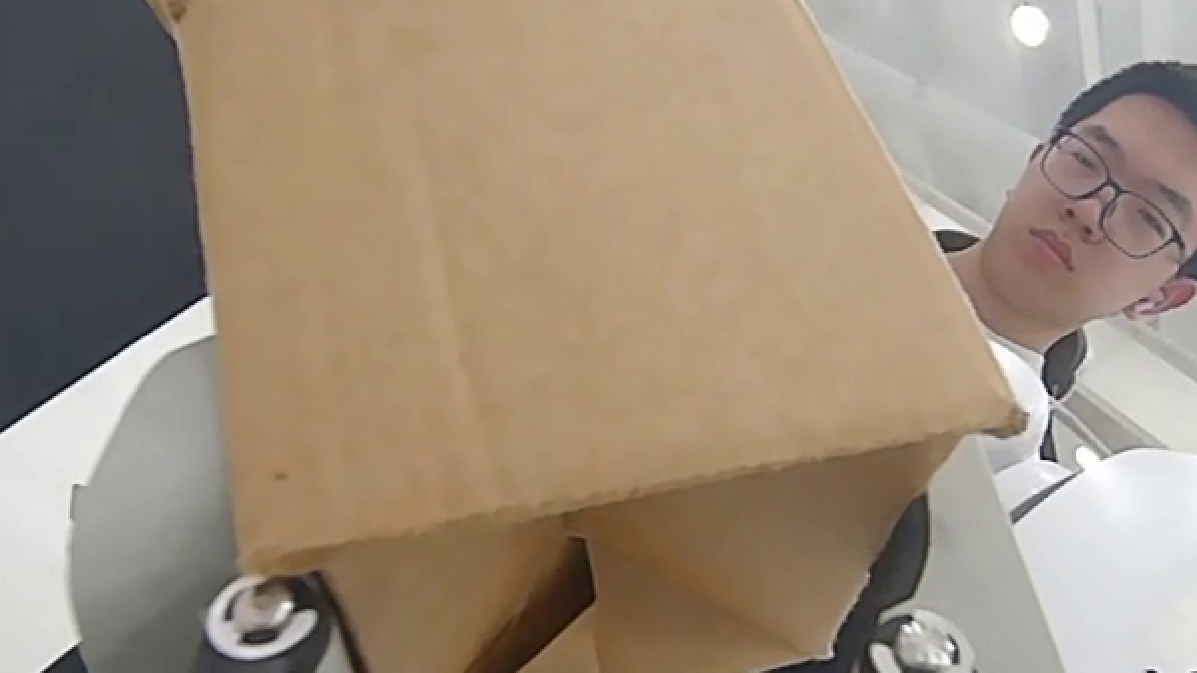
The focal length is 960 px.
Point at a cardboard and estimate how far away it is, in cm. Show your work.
Pixel: (598, 343)
Opposite edges: (224, 397), (926, 237)
Apparent span = sqrt((926 - 224)^2 + (397 - 237)^2) = 720 px
Actual span ≈ 7.9 cm
Depth = focal length * actual span / apparent span = 960 * 7.9 / 720 = 10.5 cm
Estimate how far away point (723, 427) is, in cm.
9.7
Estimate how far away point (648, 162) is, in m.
0.113
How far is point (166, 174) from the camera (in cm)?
101.6
